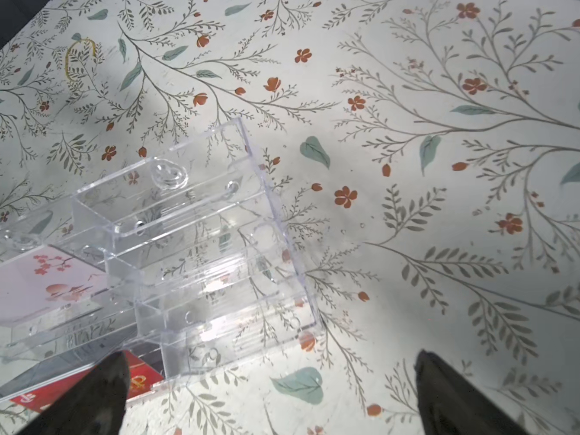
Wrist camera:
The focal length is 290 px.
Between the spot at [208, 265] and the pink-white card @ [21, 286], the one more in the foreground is the pink-white card @ [21, 286].
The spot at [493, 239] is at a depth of 20.1 cm.
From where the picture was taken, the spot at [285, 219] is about 22.9 cm away.
